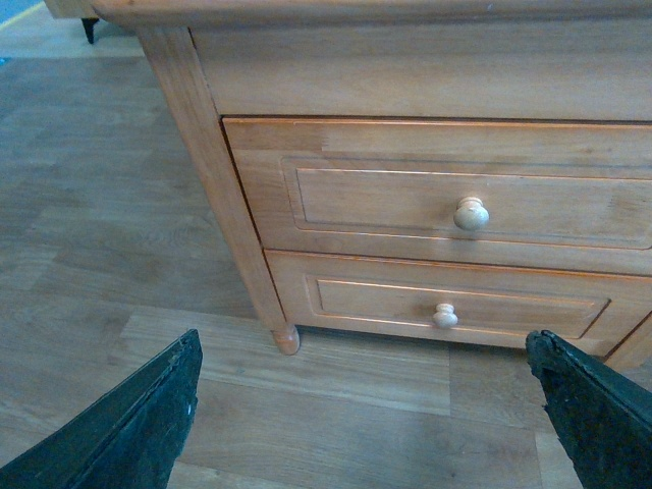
**If the gripper's shell got scuffed by the round knob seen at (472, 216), which side, left or right in the camera's view, would the scuff most likely be on?**
right

**Swinging the camera left or right: which one points it more at the round knob?**
right

